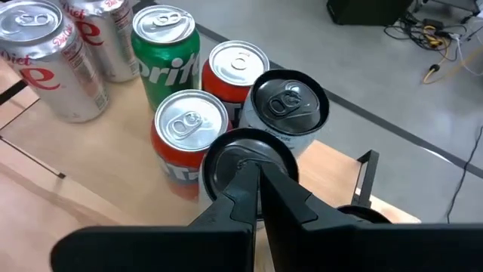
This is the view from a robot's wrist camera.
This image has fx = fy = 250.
[request] Suppose the white can at (285, 106) is pushed on its left side, camera view. Does it slide toward the green Sprite can at (164, 38)?
[reply] No.
[request] Loading items starting from the right side of the image, is the green Sprite can at (164, 38) loaded after or before the red-orange can at (237, 63)?
[reply] After.
[request] Suppose the white can at (285, 106) leans over sideways onto the Diet Coke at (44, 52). Which side of the white can at (285, 106) should be propped, right or left, camera's view?
[reply] Left.
[request] If the wrist camera were aimed at the Diet Coke, which way should it pan to aim at the red-orange can at (237, 63), right or left?
[reply] Right.
